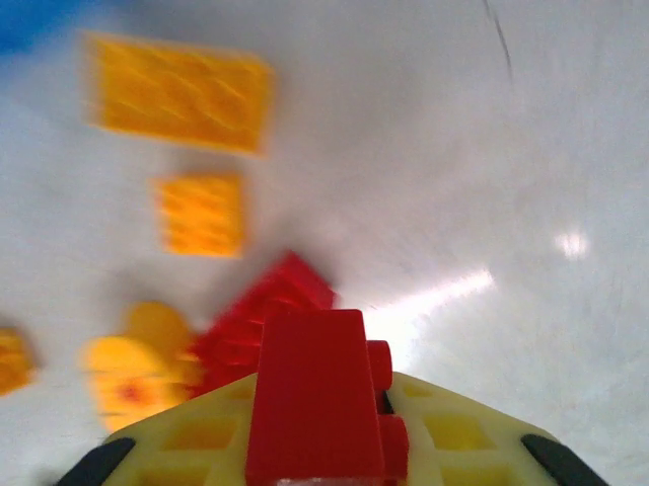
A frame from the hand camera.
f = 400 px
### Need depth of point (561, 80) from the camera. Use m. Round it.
0.14

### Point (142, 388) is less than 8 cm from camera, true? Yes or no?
no

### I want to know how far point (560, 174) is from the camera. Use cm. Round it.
15

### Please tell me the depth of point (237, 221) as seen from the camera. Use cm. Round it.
16

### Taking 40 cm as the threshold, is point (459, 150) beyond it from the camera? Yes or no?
no

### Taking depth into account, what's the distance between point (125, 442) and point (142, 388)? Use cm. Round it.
13

